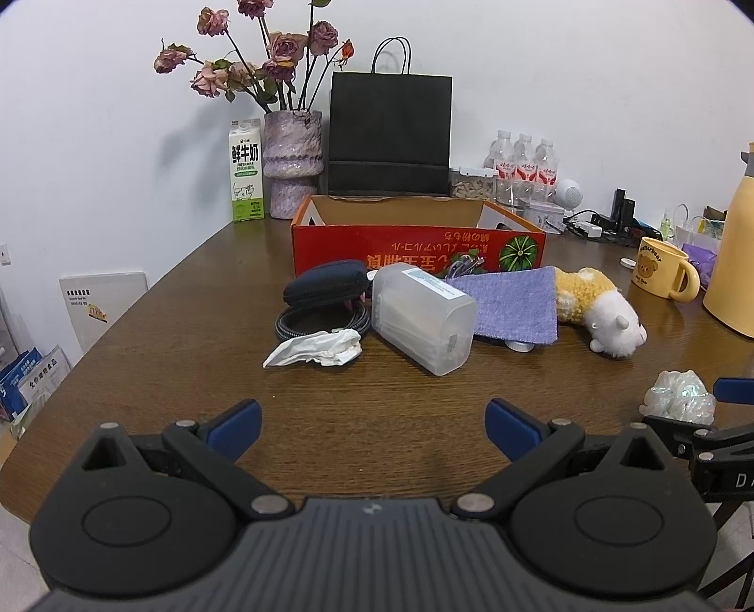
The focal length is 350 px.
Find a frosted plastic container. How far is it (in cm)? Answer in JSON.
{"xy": [422, 315], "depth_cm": 26.0}
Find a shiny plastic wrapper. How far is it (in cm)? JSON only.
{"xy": [668, 391], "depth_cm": 17.6}
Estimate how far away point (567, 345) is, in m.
0.312
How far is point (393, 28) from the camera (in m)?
0.625
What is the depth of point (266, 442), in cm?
20.7
